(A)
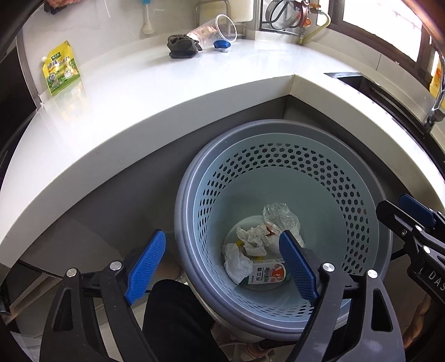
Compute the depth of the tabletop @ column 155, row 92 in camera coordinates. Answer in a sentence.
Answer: The distance from the camera to the tabletop @ column 155, row 92 is 14.9cm.
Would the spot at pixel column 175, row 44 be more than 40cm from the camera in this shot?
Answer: nope
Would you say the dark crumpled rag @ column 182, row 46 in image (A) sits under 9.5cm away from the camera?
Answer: nope
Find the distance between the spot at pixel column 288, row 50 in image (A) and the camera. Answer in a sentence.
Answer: Along the camera's viewing axis, the spot at pixel column 288, row 50 in image (A) is 33.4cm out.
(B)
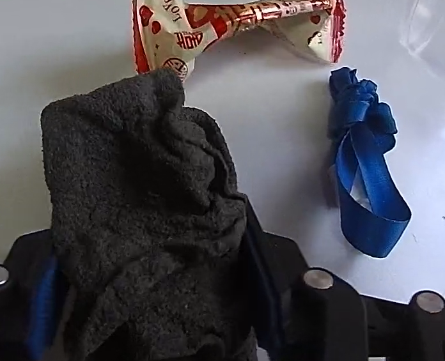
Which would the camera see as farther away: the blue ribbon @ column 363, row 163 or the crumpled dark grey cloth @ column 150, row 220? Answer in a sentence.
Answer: Seen from the camera, of the blue ribbon @ column 363, row 163 and the crumpled dark grey cloth @ column 150, row 220 the further one is the blue ribbon.
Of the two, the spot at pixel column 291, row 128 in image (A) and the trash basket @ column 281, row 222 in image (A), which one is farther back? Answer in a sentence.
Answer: Between the trash basket @ column 281, row 222 in image (A) and the spot at pixel column 291, row 128 in image (A), the one that lies farther from the camera is the trash basket @ column 281, row 222 in image (A).
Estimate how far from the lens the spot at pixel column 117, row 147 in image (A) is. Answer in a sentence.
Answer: Seen from the camera, the spot at pixel column 117, row 147 in image (A) lies at a depth of 11.9cm.
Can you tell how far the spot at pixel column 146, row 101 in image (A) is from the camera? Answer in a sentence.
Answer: The depth of the spot at pixel column 146, row 101 in image (A) is 13.8cm.
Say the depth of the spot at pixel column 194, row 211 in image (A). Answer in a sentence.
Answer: The depth at the spot at pixel column 194, row 211 in image (A) is 17.6cm.
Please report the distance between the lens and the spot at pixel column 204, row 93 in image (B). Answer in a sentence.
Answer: The distance between the camera and the spot at pixel column 204, row 93 in image (B) comes out to 16.5cm.
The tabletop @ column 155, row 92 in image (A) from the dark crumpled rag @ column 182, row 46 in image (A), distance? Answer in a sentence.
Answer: Taking depth into account, the tabletop @ column 155, row 92 in image (A) and the dark crumpled rag @ column 182, row 46 in image (A) are 14.9cm apart.
